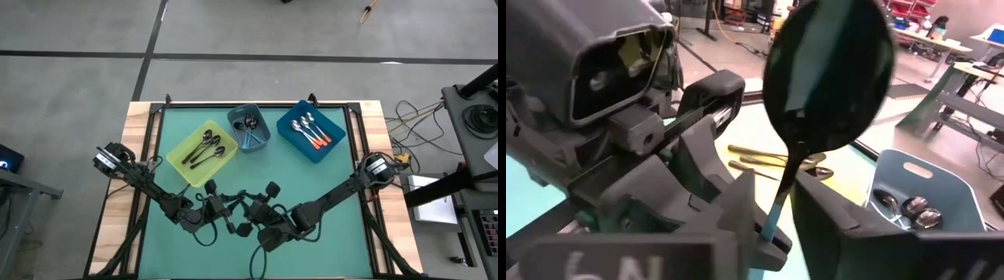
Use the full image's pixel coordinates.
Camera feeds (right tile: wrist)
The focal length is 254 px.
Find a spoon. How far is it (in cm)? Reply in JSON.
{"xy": [826, 74], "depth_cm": 7.3}
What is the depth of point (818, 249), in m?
0.078
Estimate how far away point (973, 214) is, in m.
0.354
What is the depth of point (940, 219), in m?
0.408
